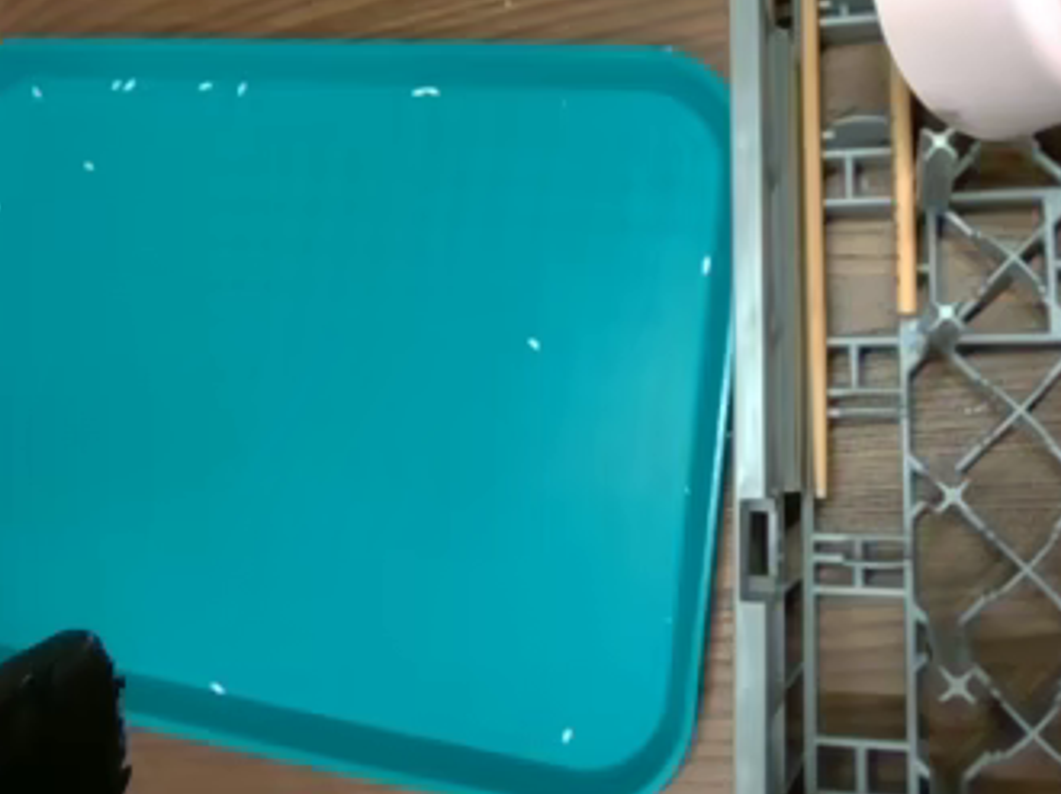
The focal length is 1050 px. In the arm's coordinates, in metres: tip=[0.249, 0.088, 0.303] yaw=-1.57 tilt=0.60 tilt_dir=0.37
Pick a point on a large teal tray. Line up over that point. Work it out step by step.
Large teal tray: at (303, 406)
Spot straight below the gripper: (807, 505)
Gap right in the image ≈ -0.218 m
Gap up in the image ≈ 0.036 m
Image right, in the arm's axes = (cos(yaw), sin(yaw)) = (cos(-1.57), sin(-1.57)) = (0.001, -1.000)
Image up, in the arm's axes = (-sin(yaw), cos(yaw)) = (1.000, 0.001)
Move = gap right × image right + gap up × image up = -0.218 × (0.001, -1.000) + 0.036 × (1.000, 0.001) = (0.036, 0.218) m
Goal = tip + move = (0.249, 0.088) + (0.036, 0.218) = (0.285, 0.306) m
Length of the move = √(0.036² + 0.218²) = 0.221 m
Lined up to begin with (within 0.02 m)? 0.221 ≥ 0.02, so no
